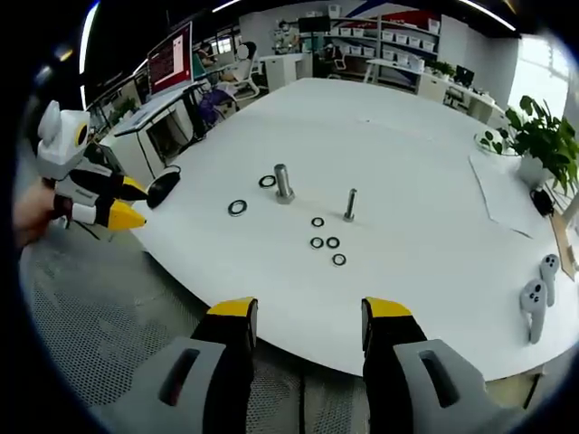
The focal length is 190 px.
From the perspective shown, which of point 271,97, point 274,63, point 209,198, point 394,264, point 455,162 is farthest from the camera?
point 274,63

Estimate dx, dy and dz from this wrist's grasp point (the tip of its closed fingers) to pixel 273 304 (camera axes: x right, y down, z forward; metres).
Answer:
(-0.047, 0.054, 0.092)

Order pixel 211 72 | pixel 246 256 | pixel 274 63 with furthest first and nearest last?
pixel 274 63 → pixel 211 72 → pixel 246 256

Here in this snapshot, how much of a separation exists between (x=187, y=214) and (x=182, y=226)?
28 millimetres

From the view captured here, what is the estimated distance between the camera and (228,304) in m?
0.091

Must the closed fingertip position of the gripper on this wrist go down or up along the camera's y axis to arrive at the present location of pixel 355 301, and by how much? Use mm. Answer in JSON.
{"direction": "down", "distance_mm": 50}

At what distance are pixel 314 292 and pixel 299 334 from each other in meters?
0.058

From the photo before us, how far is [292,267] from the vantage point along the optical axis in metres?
0.250

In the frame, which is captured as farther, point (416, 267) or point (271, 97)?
point (271, 97)

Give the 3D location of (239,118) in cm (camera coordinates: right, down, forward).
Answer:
(-22.3, -34.6, 58.9)

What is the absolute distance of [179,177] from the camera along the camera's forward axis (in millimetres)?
401

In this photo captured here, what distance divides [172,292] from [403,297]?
1.159ft

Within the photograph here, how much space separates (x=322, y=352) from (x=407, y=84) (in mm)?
5591

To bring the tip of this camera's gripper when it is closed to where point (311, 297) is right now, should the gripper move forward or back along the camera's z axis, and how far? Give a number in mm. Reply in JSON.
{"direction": "forward", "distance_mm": 95}

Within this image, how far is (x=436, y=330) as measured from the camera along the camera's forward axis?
6.71 inches

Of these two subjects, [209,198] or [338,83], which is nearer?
[209,198]

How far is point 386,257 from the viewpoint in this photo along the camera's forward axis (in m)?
0.246

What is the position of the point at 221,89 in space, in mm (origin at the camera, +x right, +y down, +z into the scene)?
(-949, -1481, 1732)

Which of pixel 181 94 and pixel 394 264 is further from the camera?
pixel 181 94

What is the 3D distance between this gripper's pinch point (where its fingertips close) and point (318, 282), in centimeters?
11.1

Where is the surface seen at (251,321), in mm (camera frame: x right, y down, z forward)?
(-25, 53, 84)

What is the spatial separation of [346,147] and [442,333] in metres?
0.408

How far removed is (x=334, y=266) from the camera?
0.807ft

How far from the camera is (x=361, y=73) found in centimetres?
393.9

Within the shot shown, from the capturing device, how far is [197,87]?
1.489 feet

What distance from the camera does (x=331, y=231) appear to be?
0.279 meters

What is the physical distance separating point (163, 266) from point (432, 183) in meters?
0.539
